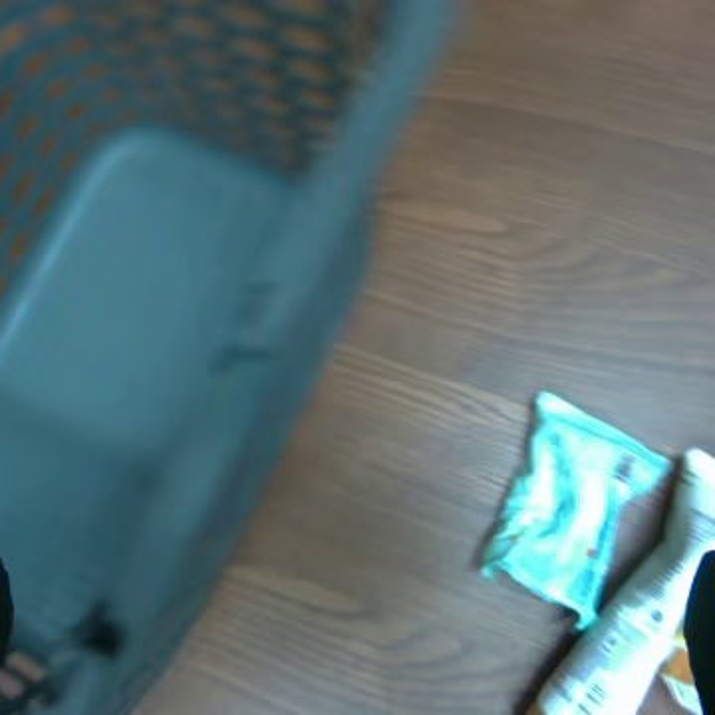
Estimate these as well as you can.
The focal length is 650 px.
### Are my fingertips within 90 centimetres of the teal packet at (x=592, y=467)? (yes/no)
Yes

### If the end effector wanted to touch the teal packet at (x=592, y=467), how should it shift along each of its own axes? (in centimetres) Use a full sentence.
In the end effector's own frame, reaching the teal packet at (x=592, y=467) takes a move of 15.9 centimetres right, 16.3 centimetres down and 25.9 centimetres forward.

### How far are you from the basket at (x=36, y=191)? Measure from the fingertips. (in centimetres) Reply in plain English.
Straight-line range from the fingertips to the basket at (x=36, y=191): 44.3 centimetres.

